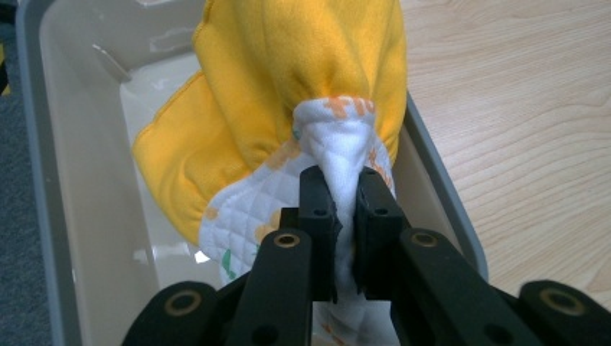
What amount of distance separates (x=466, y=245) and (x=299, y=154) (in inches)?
3.95

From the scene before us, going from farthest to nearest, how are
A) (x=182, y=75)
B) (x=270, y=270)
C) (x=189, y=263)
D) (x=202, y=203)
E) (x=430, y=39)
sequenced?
(x=430, y=39), (x=182, y=75), (x=189, y=263), (x=202, y=203), (x=270, y=270)

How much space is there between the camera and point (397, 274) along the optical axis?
0.076 metres

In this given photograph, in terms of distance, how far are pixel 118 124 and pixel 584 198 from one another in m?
0.373

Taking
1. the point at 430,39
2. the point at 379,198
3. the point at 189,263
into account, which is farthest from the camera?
the point at 430,39

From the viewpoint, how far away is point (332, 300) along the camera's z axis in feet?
0.289

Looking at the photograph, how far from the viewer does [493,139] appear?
0.854 ft

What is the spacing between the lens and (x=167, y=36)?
25.0cm

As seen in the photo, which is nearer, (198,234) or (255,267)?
(255,267)

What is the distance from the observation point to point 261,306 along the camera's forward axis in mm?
55

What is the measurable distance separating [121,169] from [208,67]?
131 millimetres

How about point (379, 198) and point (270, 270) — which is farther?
point (379, 198)

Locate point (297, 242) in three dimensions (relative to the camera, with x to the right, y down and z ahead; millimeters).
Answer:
(-2, 16, 72)

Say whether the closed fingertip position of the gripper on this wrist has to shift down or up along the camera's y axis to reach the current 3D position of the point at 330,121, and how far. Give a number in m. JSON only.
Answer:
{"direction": "up", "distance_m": 0.022}

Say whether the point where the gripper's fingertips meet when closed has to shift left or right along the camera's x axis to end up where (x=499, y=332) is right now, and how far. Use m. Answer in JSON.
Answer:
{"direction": "right", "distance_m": 0.021}

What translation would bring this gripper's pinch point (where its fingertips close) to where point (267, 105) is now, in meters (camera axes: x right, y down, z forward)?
(-0.025, -0.034, 0.009)

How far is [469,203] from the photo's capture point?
0.802 feet

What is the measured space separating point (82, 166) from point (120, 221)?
0.042 metres

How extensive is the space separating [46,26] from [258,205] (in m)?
0.184

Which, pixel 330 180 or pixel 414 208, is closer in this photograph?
pixel 330 180

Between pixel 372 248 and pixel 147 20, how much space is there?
0.243 meters

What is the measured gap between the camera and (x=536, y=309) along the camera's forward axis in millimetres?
55

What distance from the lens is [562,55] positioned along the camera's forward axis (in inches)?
11.21

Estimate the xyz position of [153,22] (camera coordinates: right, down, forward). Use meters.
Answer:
(-0.115, -0.114, 0.235)

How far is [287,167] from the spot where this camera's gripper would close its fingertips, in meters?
0.019

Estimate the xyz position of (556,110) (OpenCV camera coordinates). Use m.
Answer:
(0.218, -0.055, 0.269)

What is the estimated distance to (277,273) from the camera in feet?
0.205
